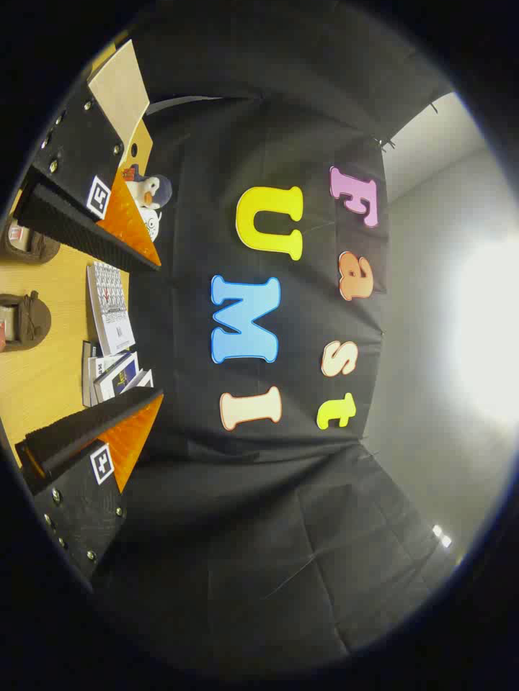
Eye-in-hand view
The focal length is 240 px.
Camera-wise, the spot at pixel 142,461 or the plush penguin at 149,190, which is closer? the plush penguin at 149,190
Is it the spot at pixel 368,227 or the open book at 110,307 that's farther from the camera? the spot at pixel 368,227
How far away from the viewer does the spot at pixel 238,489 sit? roughly 84.2 cm
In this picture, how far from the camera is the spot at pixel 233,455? roughly 100.7 cm
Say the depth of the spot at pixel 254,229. roughly 86.5 cm
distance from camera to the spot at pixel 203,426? roughly 98.1 cm
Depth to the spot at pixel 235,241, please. roughly 85.8 cm
